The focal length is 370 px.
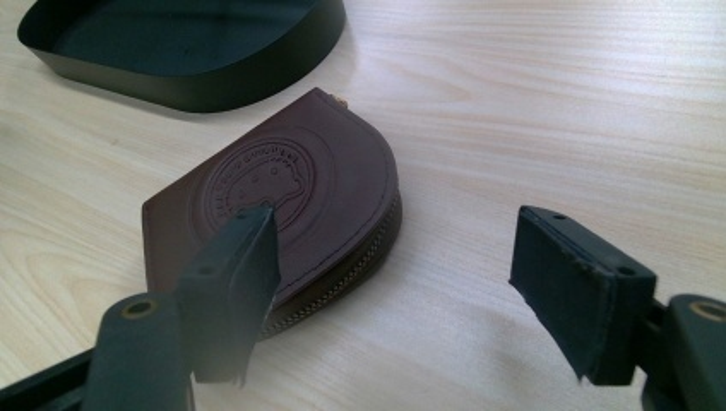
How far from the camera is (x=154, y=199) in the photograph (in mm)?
167

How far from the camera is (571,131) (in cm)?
17.2

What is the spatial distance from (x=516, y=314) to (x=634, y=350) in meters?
0.07

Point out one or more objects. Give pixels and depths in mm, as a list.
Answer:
- light wood table (555, 103): 182 mm
- brown embossed leather zip pouch (283, 197): 148 mm
- black oval metal tray (172, 52): 286 mm

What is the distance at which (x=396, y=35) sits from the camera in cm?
23.7

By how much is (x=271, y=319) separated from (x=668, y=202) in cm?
15.8

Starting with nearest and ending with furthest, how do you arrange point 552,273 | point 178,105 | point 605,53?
point 552,273, point 605,53, point 178,105

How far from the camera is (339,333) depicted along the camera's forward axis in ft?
0.48

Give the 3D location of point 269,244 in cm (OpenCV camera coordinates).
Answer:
(-2.3, 1.0, 9.1)

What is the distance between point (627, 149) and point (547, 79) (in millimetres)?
55

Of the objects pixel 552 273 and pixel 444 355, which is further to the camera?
pixel 444 355

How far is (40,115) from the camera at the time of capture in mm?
280

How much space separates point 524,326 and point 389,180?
72 mm

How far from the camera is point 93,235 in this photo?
20.0 cm

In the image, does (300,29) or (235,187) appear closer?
(235,187)

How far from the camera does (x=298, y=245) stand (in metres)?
0.14

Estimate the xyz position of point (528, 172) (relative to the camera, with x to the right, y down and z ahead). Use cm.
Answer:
(7.4, -1.5, 16.5)

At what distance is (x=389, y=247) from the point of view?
0.16m
